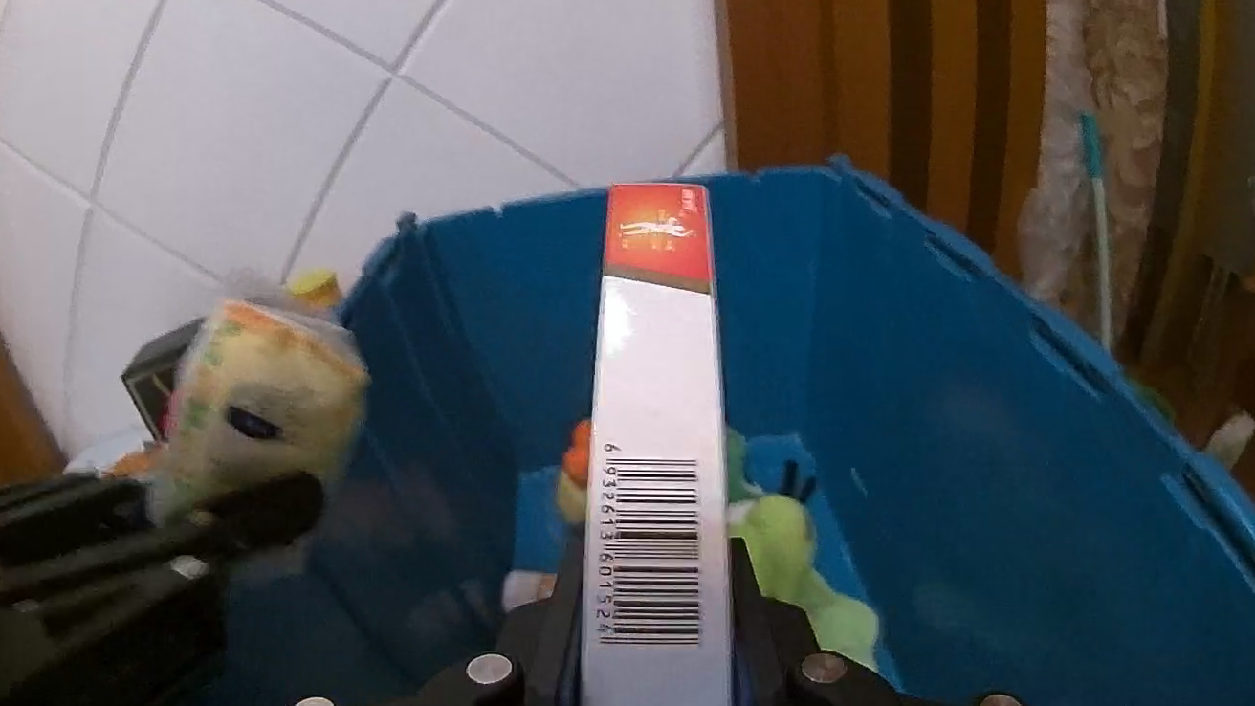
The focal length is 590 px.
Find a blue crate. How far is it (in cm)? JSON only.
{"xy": [956, 399], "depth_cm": 33.3}
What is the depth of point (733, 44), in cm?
62.1
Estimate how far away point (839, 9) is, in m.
0.570
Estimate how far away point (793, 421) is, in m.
0.647
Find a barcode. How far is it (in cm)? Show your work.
Location: (659, 495)
Edges: (649, 459), (649, 643)
Apparent size = 643 - 459 = 184 px
True size ≈ 3.1 cm
Distance from the camera = focal length × true size / apparent size = 590 × 3.1 / 184 = 9.9 cm
